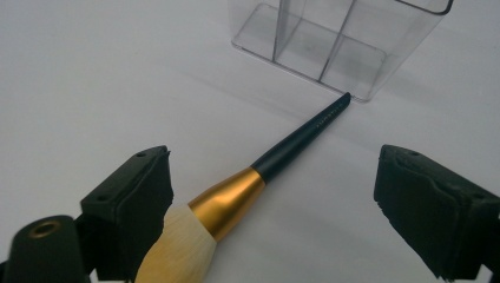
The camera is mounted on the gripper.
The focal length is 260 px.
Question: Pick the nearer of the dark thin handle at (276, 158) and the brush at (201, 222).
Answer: brush

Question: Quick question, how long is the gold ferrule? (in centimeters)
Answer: 4.5

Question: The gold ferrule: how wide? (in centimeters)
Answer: 2.4

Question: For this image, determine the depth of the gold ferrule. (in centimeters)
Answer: 15.4

